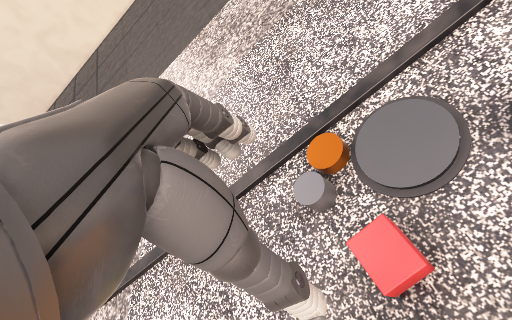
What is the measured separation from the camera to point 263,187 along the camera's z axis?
0.477 metres

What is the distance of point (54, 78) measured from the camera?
15.674 ft

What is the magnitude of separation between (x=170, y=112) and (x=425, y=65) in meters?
0.393

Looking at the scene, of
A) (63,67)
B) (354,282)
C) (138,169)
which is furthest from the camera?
(63,67)

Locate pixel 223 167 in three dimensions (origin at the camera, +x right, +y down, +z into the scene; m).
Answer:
(-0.058, 0.013, 0.551)

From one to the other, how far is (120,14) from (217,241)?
521.0 cm

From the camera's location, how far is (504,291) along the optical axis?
268mm

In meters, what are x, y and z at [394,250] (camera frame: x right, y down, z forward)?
(0.133, 0.087, 0.296)

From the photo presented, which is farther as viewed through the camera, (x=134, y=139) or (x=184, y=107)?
(x=184, y=107)

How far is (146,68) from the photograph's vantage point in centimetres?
320.9

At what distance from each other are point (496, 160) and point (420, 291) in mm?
151

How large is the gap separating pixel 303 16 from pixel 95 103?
0.564m

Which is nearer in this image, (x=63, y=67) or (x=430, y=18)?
(x=430, y=18)

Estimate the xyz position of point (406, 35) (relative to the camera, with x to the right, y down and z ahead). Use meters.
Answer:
(0.206, -0.171, 0.421)

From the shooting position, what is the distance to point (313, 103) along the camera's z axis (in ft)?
1.567

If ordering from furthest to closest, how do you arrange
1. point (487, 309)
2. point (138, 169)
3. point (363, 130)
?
point (363, 130) > point (487, 309) > point (138, 169)

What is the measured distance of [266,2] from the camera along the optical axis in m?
0.661

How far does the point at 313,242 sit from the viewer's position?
15.48 inches

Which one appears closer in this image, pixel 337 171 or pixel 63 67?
pixel 337 171

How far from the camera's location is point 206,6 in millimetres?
2878

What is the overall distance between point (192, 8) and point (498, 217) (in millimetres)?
3291

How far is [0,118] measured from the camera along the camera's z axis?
4.959 metres

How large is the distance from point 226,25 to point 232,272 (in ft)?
2.403
